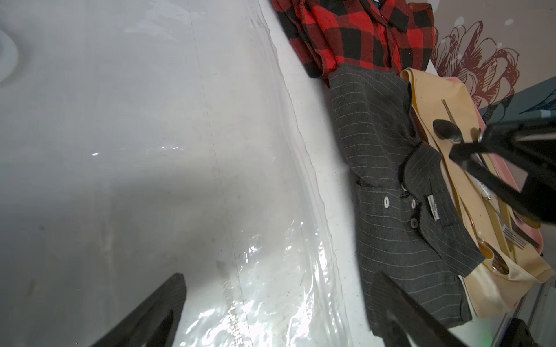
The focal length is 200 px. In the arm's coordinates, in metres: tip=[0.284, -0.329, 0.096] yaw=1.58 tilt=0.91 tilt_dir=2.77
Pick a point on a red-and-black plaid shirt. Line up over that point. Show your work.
Red-and-black plaid shirt: pixel (336, 31)
Where the gripper would land: (235, 265)
Gap right in the image ≈ 0.103 m
Gap up in the image ≈ 0.258 m
Image right, in the arm's axes = (cos(yaw), sin(yaw)) = (cos(1.58), sin(1.58)) = (-0.009, 1.000)
Image up, in the arm's axes = (-sin(yaw), cos(yaw)) = (-1.000, -0.009)
Move = gap right × image right + gap up × image up = 0.103 × (-0.009, 1.000) + 0.258 × (-1.000, -0.009) = (-0.259, 0.101) m
New position = tip + move = (0.284, -0.329) + (-0.259, 0.101) = (0.025, -0.228) m
Distance to move = √((-0.259)² + 0.101²) = 0.278 m
Lined up to begin with (within 0.02 m)? 0.278 ≥ 0.02, so no
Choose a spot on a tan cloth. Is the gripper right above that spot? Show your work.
Tan cloth: pixel (497, 291)
Where the gripper would land: (235, 265)
Gap right in the image ≈ 0.391 m
Gap up in the image ≈ -0.048 m
Image right, in the arm's axes = (cos(yaw), sin(yaw)) = (cos(1.58), sin(1.58)) = (-0.009, 1.000)
Image up, in the arm's axes = (-sin(yaw), cos(yaw)) = (-1.000, -0.009)
Move = gap right × image right + gap up × image up = 0.391 × (-0.009, 1.000) + (-0.048) × (-1.000, -0.009) = (0.044, 0.391) m
New position = tip + move = (0.284, -0.329) + (0.044, 0.391) = (0.328, 0.062) m
Distance to move = √(0.044² + 0.391²) = 0.393 m
Lined up (within 0.02 m)? 0.393 ≥ 0.02, so no
